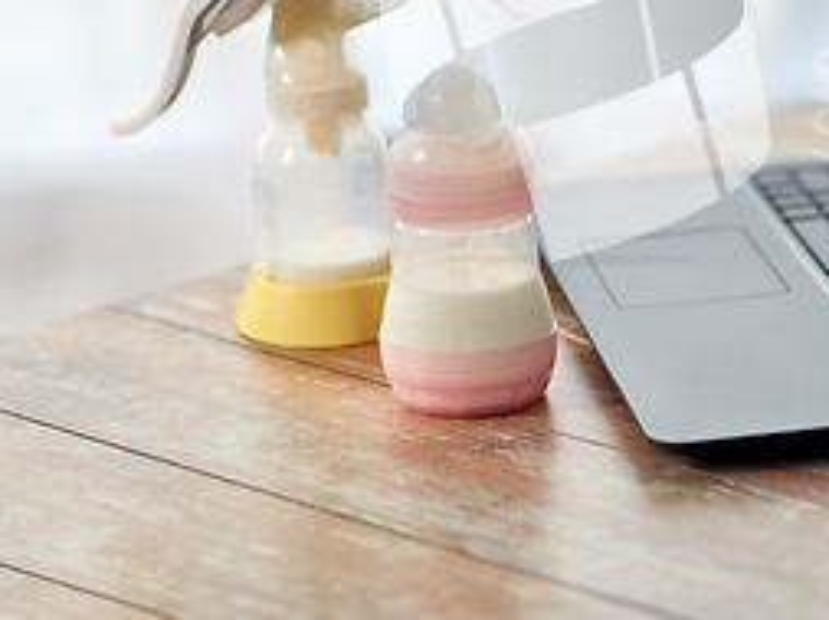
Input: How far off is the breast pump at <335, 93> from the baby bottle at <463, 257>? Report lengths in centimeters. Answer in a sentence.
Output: The direct distance between the baby bottle at <463, 257> and the breast pump at <335, 93> works out to 9.7 cm.
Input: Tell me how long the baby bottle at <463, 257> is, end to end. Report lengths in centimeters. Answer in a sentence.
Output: The overall length of the baby bottle at <463, 257> works out to 13.0 cm.
